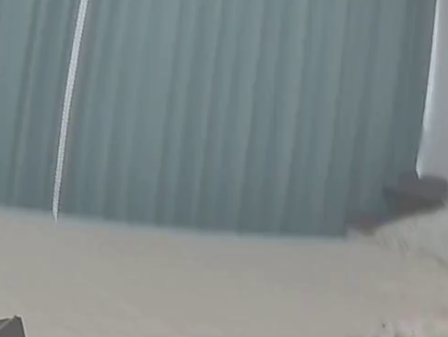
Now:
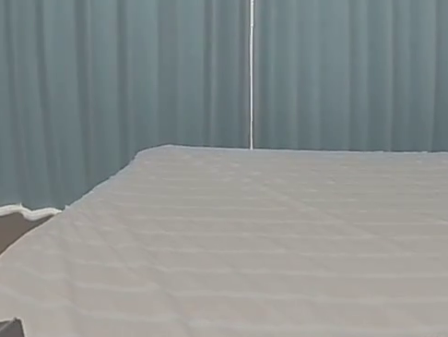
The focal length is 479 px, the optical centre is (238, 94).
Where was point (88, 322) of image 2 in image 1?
out of view
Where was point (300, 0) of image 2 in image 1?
[122, 66]
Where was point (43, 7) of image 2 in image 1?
out of view
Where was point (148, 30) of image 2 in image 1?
out of view
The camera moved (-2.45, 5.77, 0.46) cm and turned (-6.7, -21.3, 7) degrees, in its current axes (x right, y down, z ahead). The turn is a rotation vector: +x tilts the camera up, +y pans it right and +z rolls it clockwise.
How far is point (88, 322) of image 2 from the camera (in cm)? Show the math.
In image 1: out of view, so can't triangulate
Estimated depth ≈ 57.4 cm
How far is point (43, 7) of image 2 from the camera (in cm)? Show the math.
In image 1: out of view, so can't triangulate
Estimated depth ≈ 202.7 cm
